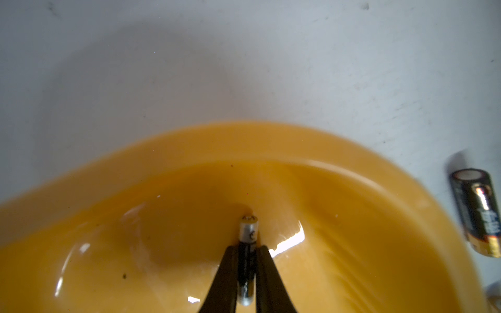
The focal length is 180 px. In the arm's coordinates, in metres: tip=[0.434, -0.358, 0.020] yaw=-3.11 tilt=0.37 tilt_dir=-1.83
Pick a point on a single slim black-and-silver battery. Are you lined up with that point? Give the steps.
Single slim black-and-silver battery: at (247, 260)
Spot straight below the gripper: (248, 252)
Gap right in the image ≈ -0.001 m
Gap up in the image ≈ 0.001 m
Image right, in the arm's axes = (cos(yaw), sin(yaw)) = (cos(-3.11), sin(-3.11)) = (-1.000, -0.032)
Image up, in the arm's axes = (-sin(yaw), cos(yaw)) = (0.032, -1.000)
Move = gap right × image right + gap up × image up = -0.001 × (-1.000, -0.032) + 0.001 × (0.032, -1.000) = (0.001, -0.001) m
Goal = tip + move = (0.434, -0.358) + (0.001, -0.001) = (0.435, -0.359) m
Distance to move = √(0.001² + (-0.001)²) = 0.001 m
Lined up (within 0.02 m)? 0.001 < 0.02, so yes
